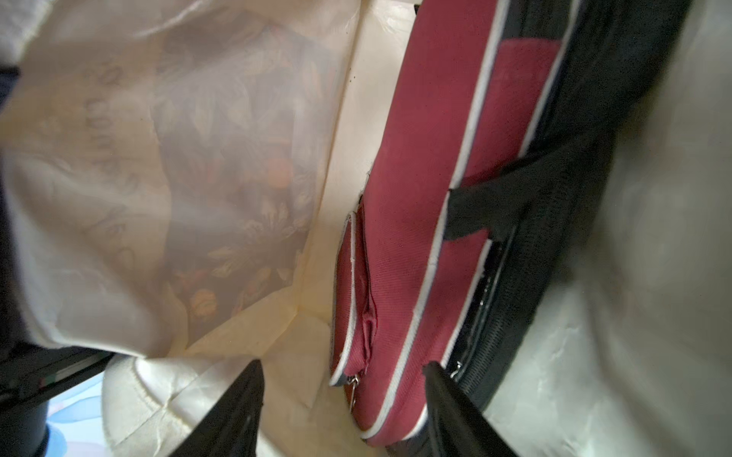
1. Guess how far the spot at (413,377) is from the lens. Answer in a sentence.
The distance between the lens and the spot at (413,377) is 5.5 in.
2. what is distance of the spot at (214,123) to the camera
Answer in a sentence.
From the lens, the spot at (214,123) is about 7.7 in away.
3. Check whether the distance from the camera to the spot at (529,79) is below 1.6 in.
No
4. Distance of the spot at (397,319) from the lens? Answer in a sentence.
The spot at (397,319) lies at roughly 5.6 in from the camera.
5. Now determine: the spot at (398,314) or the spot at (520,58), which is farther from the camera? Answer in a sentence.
For the spot at (398,314) versus the spot at (520,58), the deeper object is the spot at (398,314).
